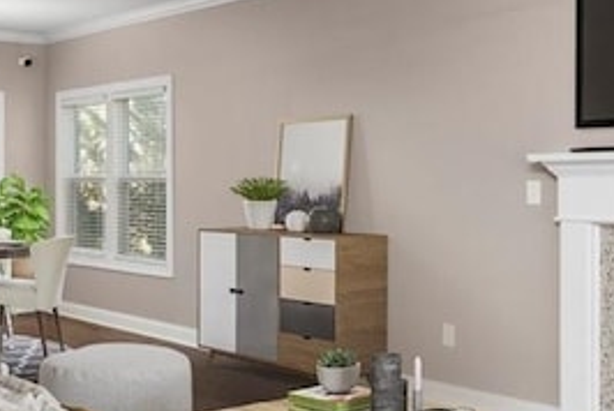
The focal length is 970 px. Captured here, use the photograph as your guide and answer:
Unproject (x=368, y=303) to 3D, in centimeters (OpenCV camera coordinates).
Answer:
(35, 58, 576)

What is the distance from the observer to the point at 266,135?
6.70 meters

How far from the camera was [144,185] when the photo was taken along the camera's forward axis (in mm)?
7910

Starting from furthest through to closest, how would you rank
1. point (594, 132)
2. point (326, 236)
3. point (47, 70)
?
point (47, 70) → point (326, 236) → point (594, 132)

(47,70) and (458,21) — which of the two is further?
(47,70)

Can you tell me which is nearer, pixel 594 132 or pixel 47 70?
pixel 594 132

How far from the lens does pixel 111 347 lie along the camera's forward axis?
4.53 meters

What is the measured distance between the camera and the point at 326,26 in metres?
6.21

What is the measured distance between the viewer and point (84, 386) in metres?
4.04

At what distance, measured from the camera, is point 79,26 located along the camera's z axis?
829 cm

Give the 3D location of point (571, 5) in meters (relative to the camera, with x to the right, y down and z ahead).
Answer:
(1.31, -1.00, 4.94)

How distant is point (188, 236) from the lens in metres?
7.40

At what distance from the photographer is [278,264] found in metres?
6.00

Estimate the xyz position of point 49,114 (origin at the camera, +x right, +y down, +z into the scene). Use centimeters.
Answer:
(-240, -85, 883)

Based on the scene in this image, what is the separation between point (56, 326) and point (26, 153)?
222 cm

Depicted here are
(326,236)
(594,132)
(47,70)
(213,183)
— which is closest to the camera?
(594,132)

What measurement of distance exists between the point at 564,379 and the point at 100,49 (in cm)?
497

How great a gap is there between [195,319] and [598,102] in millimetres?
3602

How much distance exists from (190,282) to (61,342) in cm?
110

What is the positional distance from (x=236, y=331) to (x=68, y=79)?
346cm

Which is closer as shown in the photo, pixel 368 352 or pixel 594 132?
pixel 594 132

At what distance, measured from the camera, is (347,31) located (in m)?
6.08

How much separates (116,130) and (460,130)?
3.63 meters
